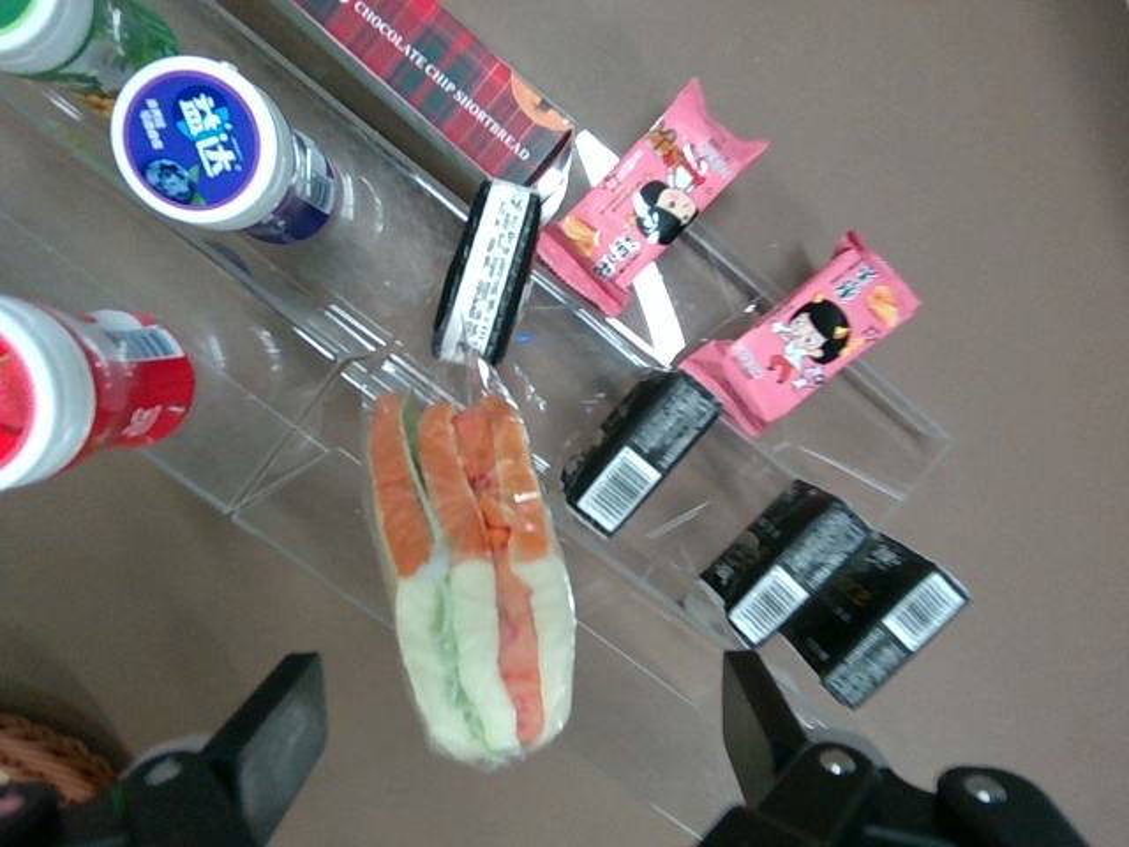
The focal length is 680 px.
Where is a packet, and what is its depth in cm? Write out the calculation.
Location: (688, 157)
Opposite edges: (569, 285), (715, 121)
Size in the image = sqrt((715 - 569)^2 + (285 - 121)^2) = 220 px
Actual size: about 11.1 cm
Depth = focal length * actual size / size in the image = 680 * 11.1 / 220 = 34.3 cm
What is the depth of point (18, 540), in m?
0.402
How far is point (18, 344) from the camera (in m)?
0.174
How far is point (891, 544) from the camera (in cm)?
32.5
